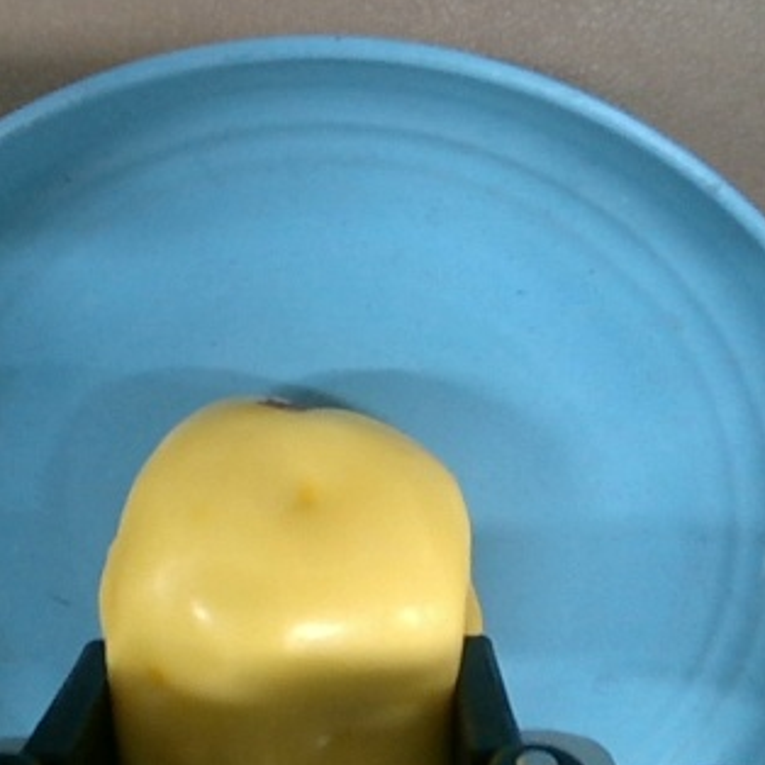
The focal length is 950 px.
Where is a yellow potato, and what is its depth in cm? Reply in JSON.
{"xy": [286, 615], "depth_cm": 13.2}
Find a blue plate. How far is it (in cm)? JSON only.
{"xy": [542, 371], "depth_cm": 16.8}
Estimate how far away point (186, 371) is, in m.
0.171
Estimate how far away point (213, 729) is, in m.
0.134
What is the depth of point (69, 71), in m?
0.161
